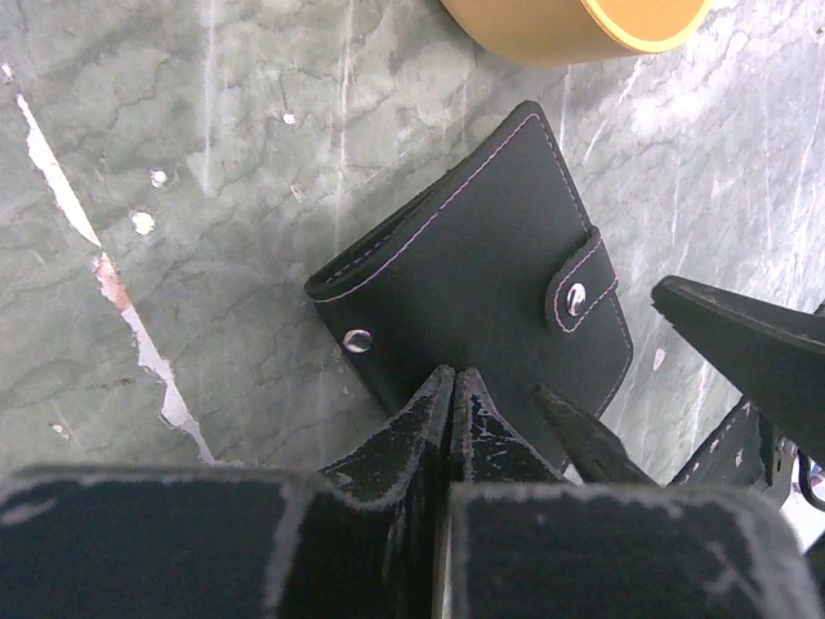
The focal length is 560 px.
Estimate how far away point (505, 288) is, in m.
0.151
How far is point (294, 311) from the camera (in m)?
0.126
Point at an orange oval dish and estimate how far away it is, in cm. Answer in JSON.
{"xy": [545, 32], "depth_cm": 12.2}
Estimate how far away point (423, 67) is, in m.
0.137
